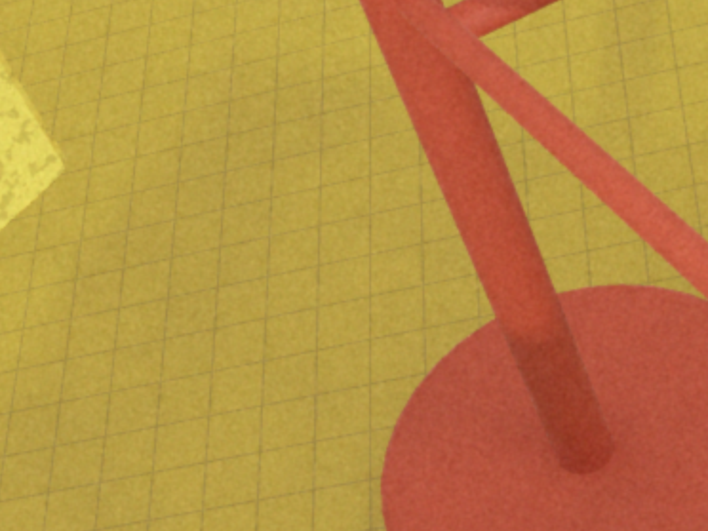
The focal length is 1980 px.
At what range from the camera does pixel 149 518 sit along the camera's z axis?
0.71 metres

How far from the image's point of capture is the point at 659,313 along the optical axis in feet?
2.22

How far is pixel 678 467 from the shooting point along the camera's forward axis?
2.083ft

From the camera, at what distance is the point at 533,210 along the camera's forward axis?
2.445 ft

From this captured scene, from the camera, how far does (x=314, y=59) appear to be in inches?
33.09

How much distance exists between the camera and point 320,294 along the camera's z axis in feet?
2.47

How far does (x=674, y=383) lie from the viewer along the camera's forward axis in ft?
2.15

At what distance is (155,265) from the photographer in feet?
2.60
